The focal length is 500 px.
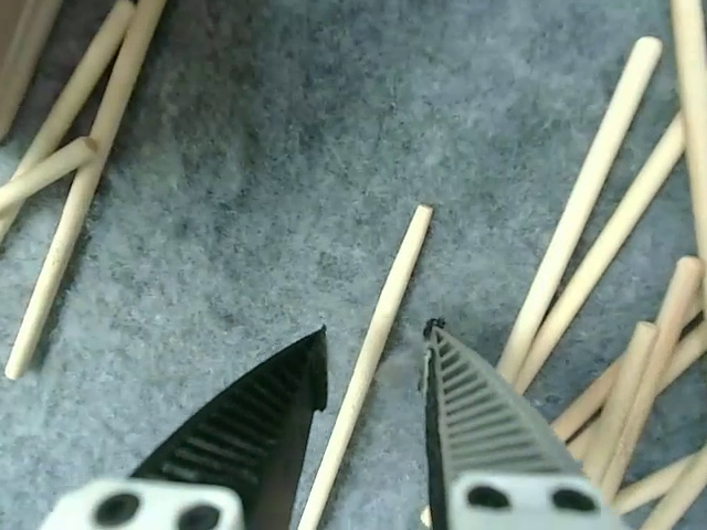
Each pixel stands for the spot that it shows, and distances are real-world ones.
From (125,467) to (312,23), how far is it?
15.4 cm

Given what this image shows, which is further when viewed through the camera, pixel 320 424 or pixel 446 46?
pixel 320 424

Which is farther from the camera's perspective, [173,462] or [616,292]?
[616,292]

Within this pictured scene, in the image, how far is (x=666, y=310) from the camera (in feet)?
0.416

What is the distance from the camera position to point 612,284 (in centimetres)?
12.9

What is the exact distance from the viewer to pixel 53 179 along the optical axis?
135 mm

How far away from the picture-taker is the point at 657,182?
11.9cm

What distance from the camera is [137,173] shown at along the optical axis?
0.139 m

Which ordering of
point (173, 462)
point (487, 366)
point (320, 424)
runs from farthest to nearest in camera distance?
point (320, 424) > point (487, 366) > point (173, 462)

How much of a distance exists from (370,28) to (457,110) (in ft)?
0.094

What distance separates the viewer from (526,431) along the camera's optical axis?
90mm

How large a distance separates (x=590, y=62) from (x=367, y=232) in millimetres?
66

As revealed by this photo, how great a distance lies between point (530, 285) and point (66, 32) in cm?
13.8

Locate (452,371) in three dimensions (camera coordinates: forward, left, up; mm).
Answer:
(111, -22, -24)

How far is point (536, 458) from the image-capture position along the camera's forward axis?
0.084 meters

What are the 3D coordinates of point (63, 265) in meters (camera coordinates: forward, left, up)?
(0.149, 0.087, 0.000)

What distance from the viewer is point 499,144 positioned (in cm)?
12.3

